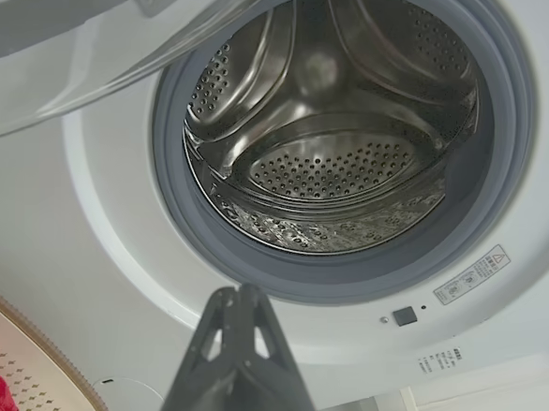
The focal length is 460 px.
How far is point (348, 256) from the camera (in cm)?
53.7
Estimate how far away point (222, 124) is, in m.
0.812
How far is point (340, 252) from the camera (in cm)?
54.1
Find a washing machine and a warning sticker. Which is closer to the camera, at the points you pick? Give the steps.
Washing machine: pixel (363, 101), depth ≈ 76.0 cm
Warning sticker: pixel (493, 260), depth ≈ 46.7 cm
Comparison: 46.7 < 76.0
Answer: warning sticker
